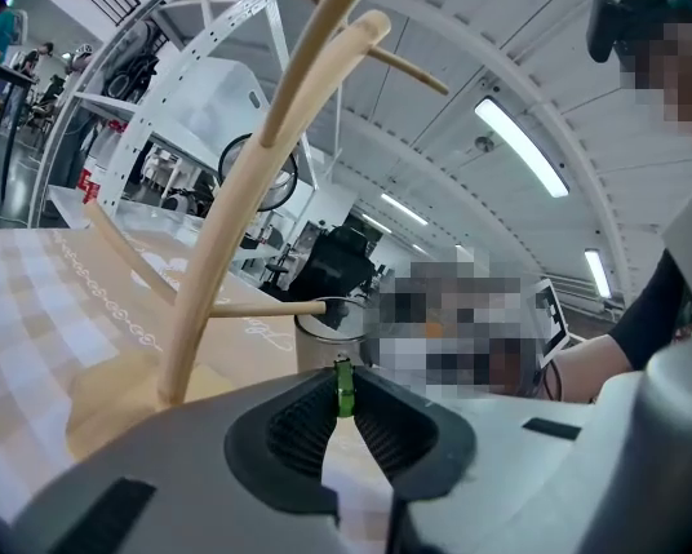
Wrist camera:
### Can you measure the surface at (336, 174) to the surface at (193, 317)?
A) 1106 centimeters
B) 2341 centimeters
C) 4959 centimeters
D) 522 centimeters
D)

### What depth does the camera see the surface at (260, 310) at?
A) 11 centimeters
B) 5 centimeters
A)

### please estimate depth for the surface at (194, 213)
A) 885 centimeters
B) 480 centimeters
C) 141 centimeters
D) 260 centimeters
C)

### what depth is the surface at (174, 171) at
A) 409 centimeters
B) 228 centimeters
C) 127 centimeters
B)

### The surface at (386, 205) — depth?
A) 740 centimeters
B) 1221 centimeters
C) 2013 centimeters
D) 449 centimeters
D)

### Given the surface at (336, 174) and the surface at (193, 317), return the one farther from the camera.
A) the surface at (193, 317)
B) the surface at (336, 174)
B)

